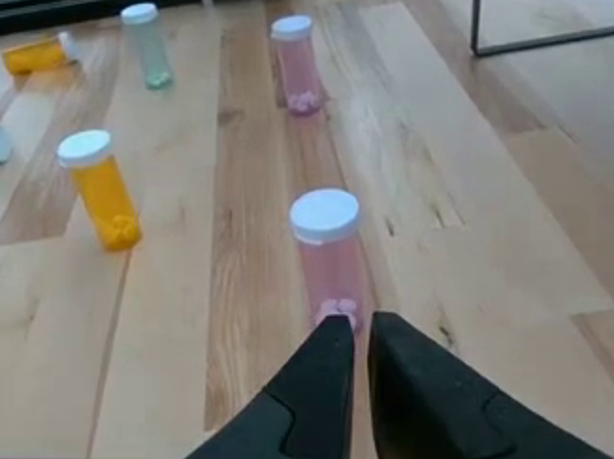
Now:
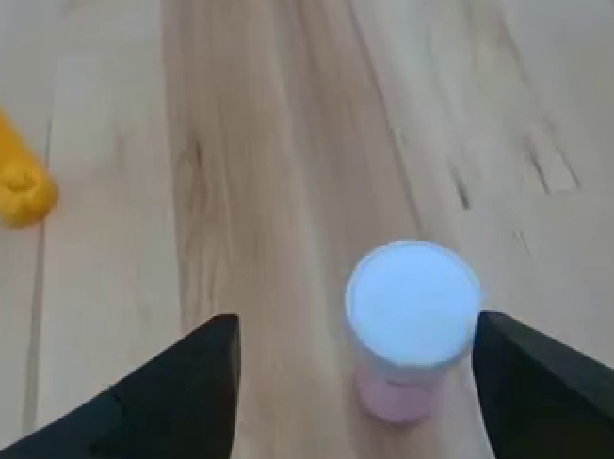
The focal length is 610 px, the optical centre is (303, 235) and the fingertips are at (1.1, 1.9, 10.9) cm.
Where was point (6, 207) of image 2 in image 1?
[109, 237]
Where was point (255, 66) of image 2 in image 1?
[270, 175]
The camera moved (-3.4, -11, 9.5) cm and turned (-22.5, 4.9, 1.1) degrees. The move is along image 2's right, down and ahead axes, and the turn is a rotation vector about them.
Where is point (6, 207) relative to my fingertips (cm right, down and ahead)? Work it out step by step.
Match in image 1: (109, 237)
Lens distortion: small
With the camera's turn undone = (109, 237) rotated by (22.5, -4.9, -1.1) degrees = (28, -15)
Shift in y = -15 − 207 = -222 px
Pixels from centre = -15 − 235 = -250 px
Depth = (focal length × move down − pixels from centre × move ahead) ÷ shift = (610 × (-11) − (-250) × 9.5) ÷ (-222) = (-6710 − (-2375)) ÷ (-222) = -4335 ÷ (-222) = 19.5 cm
Right of the camera = (x − centre x) × depth ÷ focal length = (6 − 303) × 19.5 ÷ 610 = -9.5 cm
Down from the camera = (y − centre y) × depth ÷ focal length = (207 − 235) × 19.5 ÷ 610 = -0.9 cm
From the fingertips = (right, down, depth) − fingertips = (-9.5, -0.9, 19.5) − (1.1, 1.9, 10.9) = (-10.6, -2.8, 8.6) cm
Is that point where the fingertips would close? no
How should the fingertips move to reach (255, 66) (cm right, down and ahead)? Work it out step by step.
Match in image 1: (270, 175)
Lens distortion: small
With the camera's turn undone = (270, 175) rotated by (22.5, -4.9, -1.1) degrees = (205, -92)
Shift in y = -92 − 66 = -158 px
Pixels from centre = -92 − 235 = -327 px
Depth = (focal length × move down − pixels from centre × move ahead) ÷ shift = (610 × (-11) − (-327) × 9.5) ÷ (-158) = (-6710 − (-3106.5)) ÷ (-158) = -3603.5 ÷ (-158) = 22.8 cm
Right of the camera = (x − centre x) × depth ÷ focal length = (255 − 303) × 22.8 ÷ 610 = -1.8 cm
Down from the camera = (y − centre y) × depth ÷ focal length = (66 − 235) × 22.8 ÷ 610 = -6.3 cm
From the fingertips = (right, down, depth) − fingertips = (-1.8, -6.3, 22.8) − (1.1, 1.9, 10.9) = (-2.9, -8.2, 11.9) cm
Is that point where the fingertips would close? no
